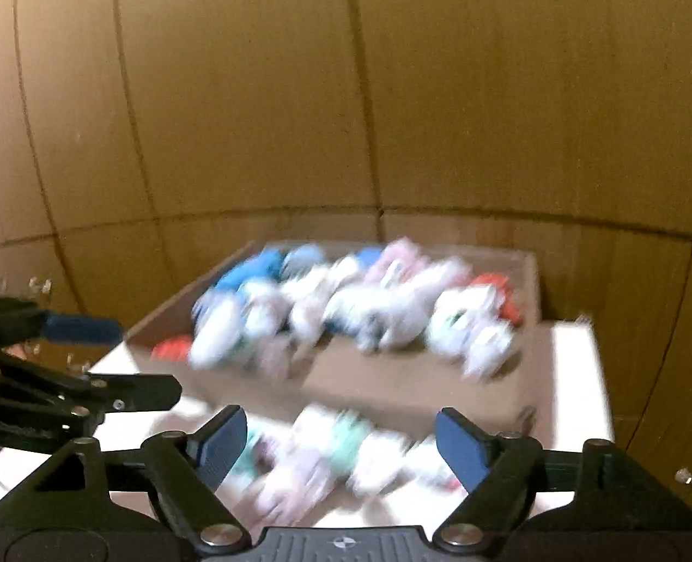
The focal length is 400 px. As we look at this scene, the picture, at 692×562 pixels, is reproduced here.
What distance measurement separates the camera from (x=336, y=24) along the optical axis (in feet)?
1.128

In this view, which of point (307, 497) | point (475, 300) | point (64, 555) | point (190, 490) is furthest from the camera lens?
point (475, 300)

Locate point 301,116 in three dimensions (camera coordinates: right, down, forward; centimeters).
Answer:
(-4.6, -17.3, 39.9)

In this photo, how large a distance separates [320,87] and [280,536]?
403 mm

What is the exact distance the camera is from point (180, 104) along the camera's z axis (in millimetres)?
429

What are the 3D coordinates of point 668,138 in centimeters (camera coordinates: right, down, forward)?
(31.0, -14.8, 28.3)

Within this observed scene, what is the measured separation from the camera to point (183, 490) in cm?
6.4

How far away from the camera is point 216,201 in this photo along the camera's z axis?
0.475 meters

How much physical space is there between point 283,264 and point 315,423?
0.225m

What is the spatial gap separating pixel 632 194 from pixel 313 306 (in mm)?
326

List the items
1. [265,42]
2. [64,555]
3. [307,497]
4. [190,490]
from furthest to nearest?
[265,42] → [307,497] → [190,490] → [64,555]

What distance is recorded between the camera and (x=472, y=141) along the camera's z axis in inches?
14.15

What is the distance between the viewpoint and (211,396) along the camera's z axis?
0.266 m

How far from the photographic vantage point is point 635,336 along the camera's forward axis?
0.363 m

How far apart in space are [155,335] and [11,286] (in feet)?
2.479

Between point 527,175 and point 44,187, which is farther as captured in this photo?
point 44,187

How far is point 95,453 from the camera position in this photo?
0.071m

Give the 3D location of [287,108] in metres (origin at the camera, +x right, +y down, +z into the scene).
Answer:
(-0.061, -0.183, 0.399)

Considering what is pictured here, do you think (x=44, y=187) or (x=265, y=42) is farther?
(x=44, y=187)

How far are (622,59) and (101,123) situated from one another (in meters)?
0.632

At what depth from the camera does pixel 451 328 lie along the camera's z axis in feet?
0.862

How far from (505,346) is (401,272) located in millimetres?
126

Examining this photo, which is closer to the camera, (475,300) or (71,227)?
(475,300)
